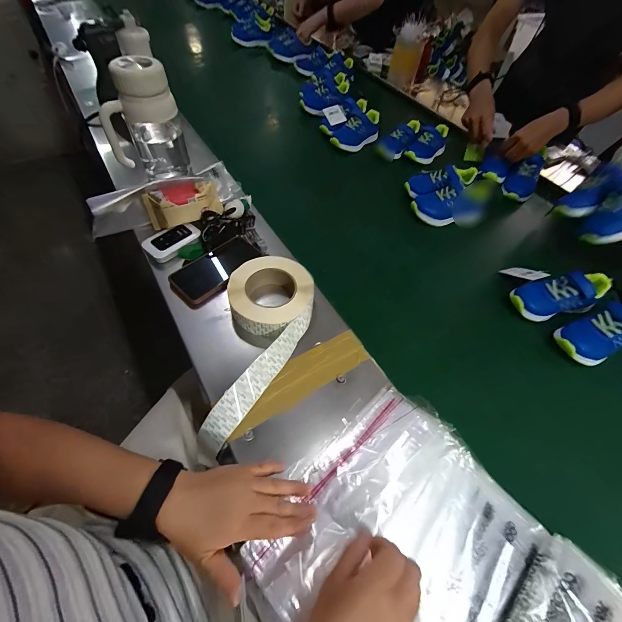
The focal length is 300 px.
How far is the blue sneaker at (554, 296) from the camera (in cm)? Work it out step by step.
Edges: (514, 306), (612, 284)
Actual size across the line of sight ≈ 19.1 cm
Size in pixels = sqrt((612 - 514)^2 + (306 - 284)^2) = 100 px
Depth = focal length * actual size / size in pixels = 300 * 19.1 / 100 = 57.3 cm
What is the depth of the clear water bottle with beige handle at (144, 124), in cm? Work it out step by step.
Edges: (124, 55), (153, 180)
Actual size across the line of sight ≈ 25.4 cm
Size in pixels = sqrt((153 - 124)^2 + (180 - 55)^2) = 128 px
Depth = focal length * actual size / size in pixels = 300 * 25.4 / 128 = 59.5 cm
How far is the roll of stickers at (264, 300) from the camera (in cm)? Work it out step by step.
Edges: (255, 258), (215, 459)
Actual size across the line of sight ≈ 30.9 cm
Size in pixels = sqrt((255 - 215)^2 + (459 - 258)^2) = 205 px
Depth = focal length * actual size / size in pixels = 300 * 30.9 / 205 = 45.2 cm
